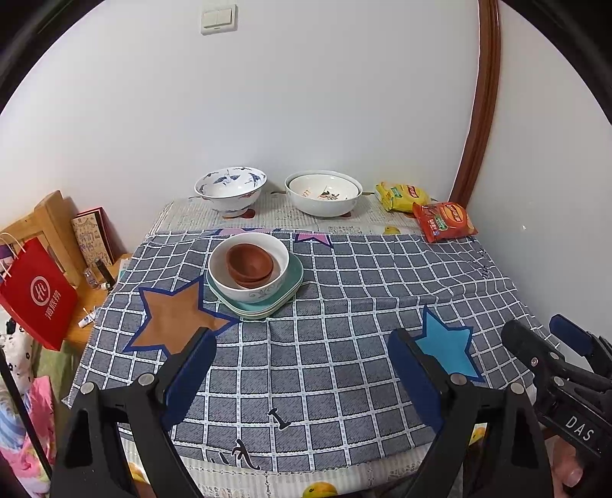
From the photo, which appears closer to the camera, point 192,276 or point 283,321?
point 283,321

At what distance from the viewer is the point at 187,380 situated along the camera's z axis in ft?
0.258

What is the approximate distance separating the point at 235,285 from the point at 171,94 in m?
0.550

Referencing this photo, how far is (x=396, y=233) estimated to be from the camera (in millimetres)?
535

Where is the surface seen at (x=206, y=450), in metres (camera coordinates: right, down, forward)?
(-0.116, 0.221, 0.201)

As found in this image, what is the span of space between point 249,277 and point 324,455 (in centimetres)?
26.2

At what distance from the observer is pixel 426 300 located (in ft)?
1.241

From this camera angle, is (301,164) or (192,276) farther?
(301,164)

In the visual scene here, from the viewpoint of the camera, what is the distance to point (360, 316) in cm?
36.1

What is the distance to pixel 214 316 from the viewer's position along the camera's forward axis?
347 millimetres

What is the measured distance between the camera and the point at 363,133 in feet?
1.907

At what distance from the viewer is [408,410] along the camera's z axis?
25.2 cm

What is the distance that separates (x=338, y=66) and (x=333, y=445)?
770mm

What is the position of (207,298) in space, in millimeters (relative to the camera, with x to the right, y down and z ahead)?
(-158, 54, 369)

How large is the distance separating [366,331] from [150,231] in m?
0.544

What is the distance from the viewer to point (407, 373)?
8.9 centimetres

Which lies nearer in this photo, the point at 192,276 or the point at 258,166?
the point at 192,276
